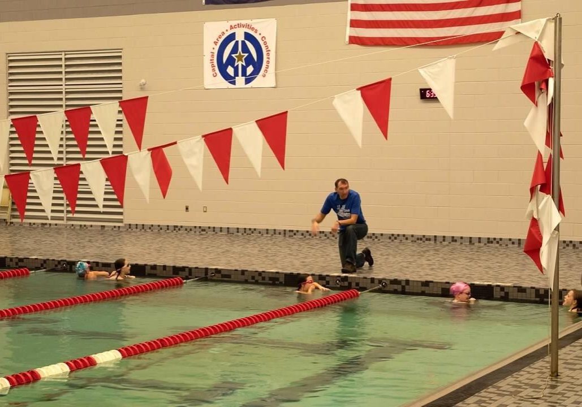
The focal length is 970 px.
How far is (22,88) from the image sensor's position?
16.4 meters

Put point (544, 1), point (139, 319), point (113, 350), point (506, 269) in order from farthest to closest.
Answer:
point (544, 1)
point (506, 269)
point (139, 319)
point (113, 350)

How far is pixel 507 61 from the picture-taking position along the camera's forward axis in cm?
1282

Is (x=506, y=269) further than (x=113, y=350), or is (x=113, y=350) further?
(x=506, y=269)

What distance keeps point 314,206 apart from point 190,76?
287 cm

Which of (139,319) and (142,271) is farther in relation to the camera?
(142,271)

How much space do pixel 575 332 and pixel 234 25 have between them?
873 centimetres

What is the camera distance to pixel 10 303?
9.31 meters

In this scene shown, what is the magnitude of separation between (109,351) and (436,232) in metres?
7.43

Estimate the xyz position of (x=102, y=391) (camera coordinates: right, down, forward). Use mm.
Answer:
(-1133, 1128, 5801)

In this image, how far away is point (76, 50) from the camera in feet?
51.8

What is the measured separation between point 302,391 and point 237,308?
3.36 metres

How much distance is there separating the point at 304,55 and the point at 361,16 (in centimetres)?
104

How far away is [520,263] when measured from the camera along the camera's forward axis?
11.1 m

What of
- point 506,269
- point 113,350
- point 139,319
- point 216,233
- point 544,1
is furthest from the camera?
point 216,233

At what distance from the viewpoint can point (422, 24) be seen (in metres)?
13.4

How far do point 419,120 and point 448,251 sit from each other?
6.93 ft

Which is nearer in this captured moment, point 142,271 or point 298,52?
point 142,271

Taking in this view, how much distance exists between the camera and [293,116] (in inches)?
563

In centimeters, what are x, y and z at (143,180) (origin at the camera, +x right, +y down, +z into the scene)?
(-131, -21, 862)

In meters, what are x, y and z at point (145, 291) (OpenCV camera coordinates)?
(-1.54, 0.93, 10.20)

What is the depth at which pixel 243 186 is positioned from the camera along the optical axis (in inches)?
579

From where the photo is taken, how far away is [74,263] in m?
11.6
